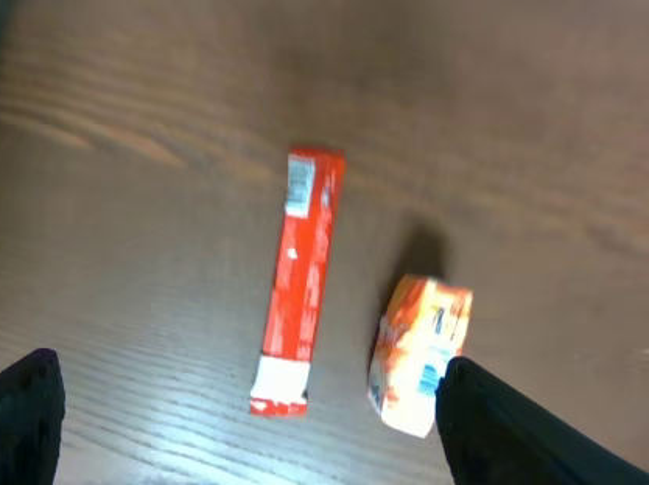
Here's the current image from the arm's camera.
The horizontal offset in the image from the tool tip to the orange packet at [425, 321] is 86 millimetres to the right.
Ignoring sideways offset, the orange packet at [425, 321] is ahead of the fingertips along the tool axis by 129 millimetres.
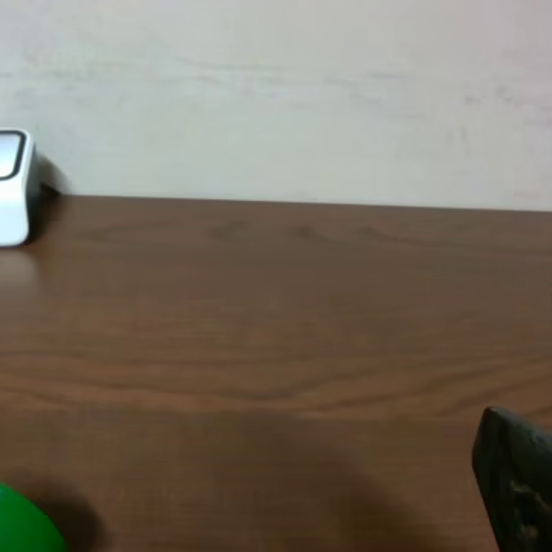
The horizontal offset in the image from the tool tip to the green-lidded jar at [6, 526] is 80 millimetres to the left.
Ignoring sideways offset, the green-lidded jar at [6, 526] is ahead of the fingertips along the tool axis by 60 millimetres.
